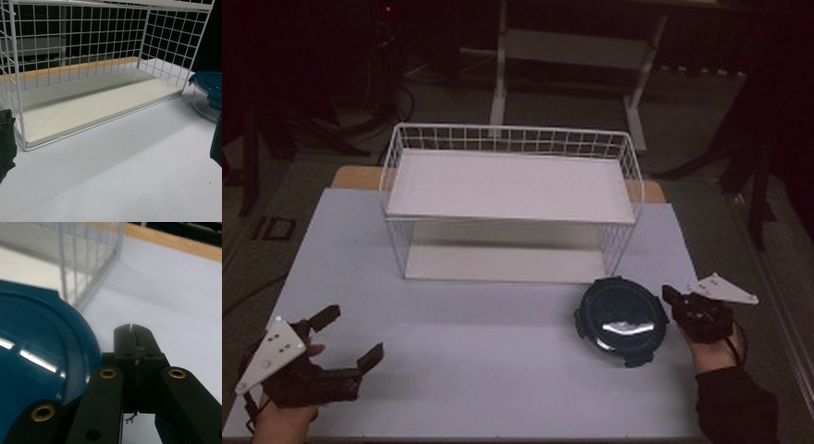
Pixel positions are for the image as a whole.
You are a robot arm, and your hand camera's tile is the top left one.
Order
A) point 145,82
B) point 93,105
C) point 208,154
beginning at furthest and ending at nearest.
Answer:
point 145,82 → point 93,105 → point 208,154

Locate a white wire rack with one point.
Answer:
(82, 56)

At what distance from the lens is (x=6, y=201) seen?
20.6cm

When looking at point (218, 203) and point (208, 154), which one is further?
point (208, 154)

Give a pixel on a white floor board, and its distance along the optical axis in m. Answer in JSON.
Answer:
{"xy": [97, 104], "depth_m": 0.388}

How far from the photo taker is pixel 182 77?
2.029 ft

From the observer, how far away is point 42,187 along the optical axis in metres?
0.23

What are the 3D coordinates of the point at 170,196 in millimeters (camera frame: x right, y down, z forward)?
(71, 103, 248)

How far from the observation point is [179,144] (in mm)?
339

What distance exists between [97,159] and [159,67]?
1.573 ft

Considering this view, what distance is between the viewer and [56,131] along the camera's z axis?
0.30 meters

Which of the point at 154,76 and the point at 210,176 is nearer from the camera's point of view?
the point at 210,176

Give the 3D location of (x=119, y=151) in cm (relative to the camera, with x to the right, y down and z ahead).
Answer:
(1.1, 6.0, 30.3)

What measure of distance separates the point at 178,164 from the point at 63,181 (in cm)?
16.5

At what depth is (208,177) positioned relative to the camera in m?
0.28

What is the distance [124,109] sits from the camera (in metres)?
0.39

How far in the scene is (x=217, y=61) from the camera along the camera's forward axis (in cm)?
73.4

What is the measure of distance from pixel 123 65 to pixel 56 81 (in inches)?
10.05

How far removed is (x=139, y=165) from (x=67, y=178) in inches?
3.96
